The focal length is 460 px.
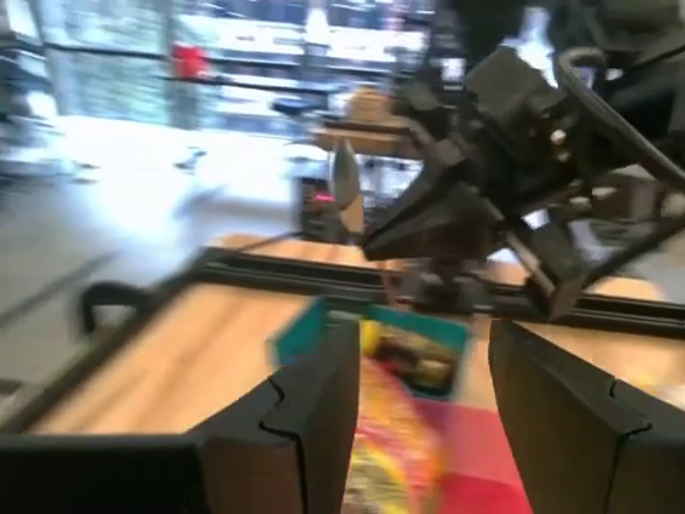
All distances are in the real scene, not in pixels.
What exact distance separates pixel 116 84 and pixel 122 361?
467.6 cm

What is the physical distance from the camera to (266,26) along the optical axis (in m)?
4.12

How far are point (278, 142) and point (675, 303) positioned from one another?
13.589 ft

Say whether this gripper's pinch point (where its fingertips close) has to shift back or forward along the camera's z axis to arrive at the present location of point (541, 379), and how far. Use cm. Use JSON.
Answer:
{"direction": "back", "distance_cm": 3.2}

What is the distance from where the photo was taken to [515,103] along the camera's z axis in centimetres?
22.9

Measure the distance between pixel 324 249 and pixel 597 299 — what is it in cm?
45.0

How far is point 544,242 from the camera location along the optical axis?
23.6 cm

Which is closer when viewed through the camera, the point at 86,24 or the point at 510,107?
the point at 510,107

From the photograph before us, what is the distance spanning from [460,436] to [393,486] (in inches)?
3.58

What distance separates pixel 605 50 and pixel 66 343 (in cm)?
225.9

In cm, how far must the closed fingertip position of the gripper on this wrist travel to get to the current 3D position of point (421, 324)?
39.4

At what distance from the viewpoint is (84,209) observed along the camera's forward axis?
346.4 centimetres

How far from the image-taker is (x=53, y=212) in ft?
11.19

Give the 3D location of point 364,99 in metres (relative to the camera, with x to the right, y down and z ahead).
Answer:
(0.100, -0.685, 2.016)

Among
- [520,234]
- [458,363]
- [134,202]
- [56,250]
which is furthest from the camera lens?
[134,202]

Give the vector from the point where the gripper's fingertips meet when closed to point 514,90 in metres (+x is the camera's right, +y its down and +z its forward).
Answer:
(0.068, -0.106, 0.124)

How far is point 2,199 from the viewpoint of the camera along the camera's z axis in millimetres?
3569

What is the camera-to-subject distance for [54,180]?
4.04 meters

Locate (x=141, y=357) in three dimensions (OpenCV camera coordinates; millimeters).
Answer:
(-222, 113, 538)

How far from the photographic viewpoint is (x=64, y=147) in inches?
171.82

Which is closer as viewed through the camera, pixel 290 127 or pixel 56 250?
pixel 56 250

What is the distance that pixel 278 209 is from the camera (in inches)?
142.93

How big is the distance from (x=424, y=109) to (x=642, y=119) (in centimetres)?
13.3

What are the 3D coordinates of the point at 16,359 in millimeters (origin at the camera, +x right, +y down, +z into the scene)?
(-1271, 401, 1933)

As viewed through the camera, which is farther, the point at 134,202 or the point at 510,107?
the point at 134,202

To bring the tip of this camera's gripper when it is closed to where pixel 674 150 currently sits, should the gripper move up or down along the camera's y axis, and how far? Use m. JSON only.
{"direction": "up", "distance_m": 0.073}

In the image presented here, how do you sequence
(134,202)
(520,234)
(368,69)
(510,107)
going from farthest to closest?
1. (368,69)
2. (134,202)
3. (520,234)
4. (510,107)
